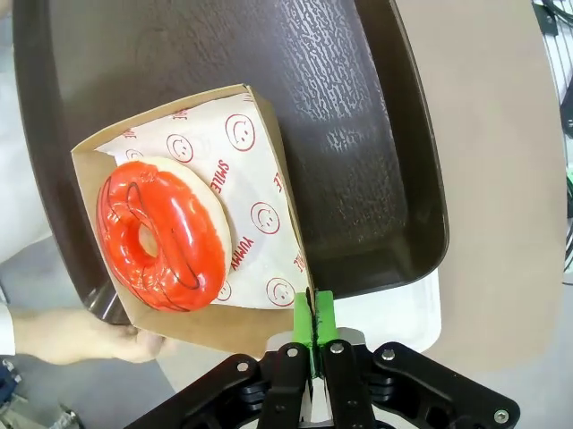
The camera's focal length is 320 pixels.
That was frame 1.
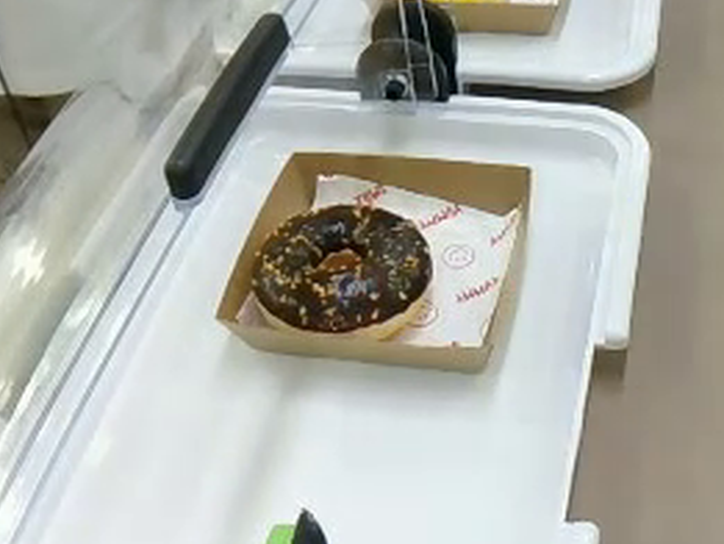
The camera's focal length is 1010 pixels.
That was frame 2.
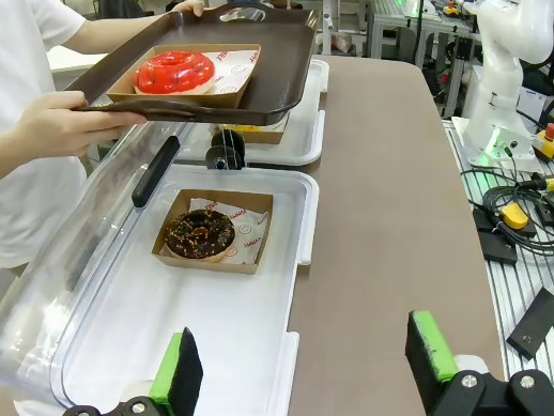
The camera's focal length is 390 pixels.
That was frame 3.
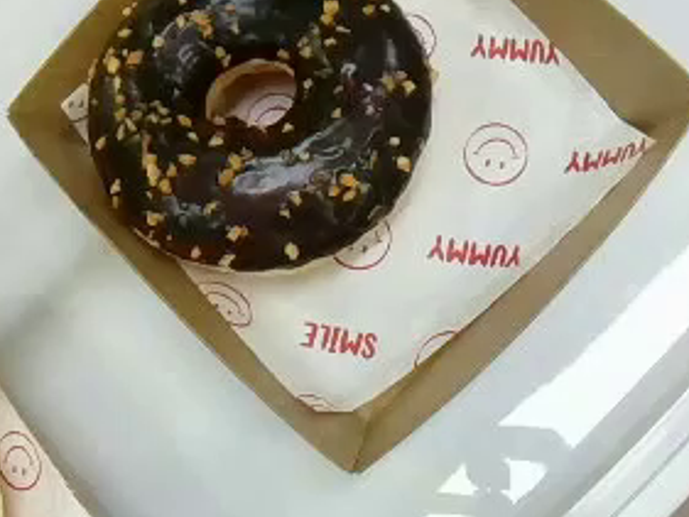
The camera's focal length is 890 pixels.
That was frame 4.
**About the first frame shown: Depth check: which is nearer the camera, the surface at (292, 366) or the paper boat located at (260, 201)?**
surface at (292, 366)

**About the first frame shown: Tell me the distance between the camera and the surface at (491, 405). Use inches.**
2.6

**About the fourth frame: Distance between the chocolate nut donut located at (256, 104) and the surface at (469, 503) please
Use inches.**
4.8

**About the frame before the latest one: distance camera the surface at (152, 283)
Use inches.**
18.8

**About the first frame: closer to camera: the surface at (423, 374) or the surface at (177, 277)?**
surface at (423, 374)

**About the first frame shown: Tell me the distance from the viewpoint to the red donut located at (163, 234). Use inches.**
5.9

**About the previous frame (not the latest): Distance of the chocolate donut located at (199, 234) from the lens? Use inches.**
20.0

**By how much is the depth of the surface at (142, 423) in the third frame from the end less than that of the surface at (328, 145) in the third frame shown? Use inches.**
8.0

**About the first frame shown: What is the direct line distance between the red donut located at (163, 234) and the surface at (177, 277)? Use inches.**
0.9

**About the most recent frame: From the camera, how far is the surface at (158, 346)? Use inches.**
9.8

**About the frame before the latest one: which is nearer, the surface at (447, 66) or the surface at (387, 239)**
surface at (387, 239)

